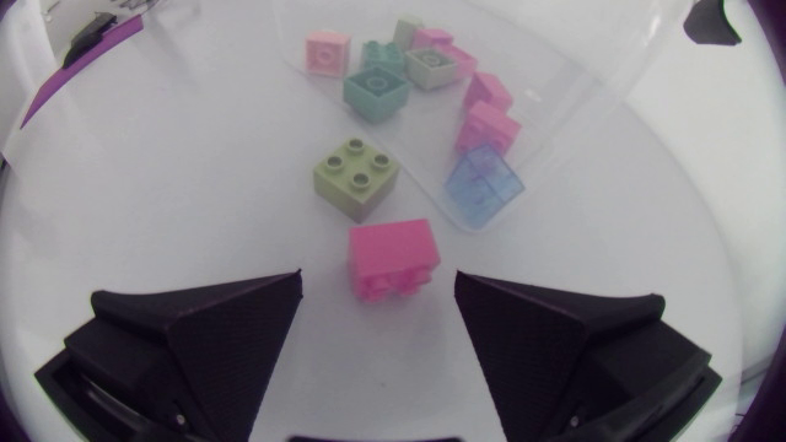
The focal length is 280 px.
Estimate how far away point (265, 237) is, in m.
0.129
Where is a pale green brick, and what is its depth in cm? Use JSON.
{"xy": [356, 173], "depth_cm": 12.9}
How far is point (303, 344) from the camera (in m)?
0.105
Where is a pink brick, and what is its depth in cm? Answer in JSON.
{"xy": [394, 255], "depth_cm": 10.1}
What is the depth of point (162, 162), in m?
0.144
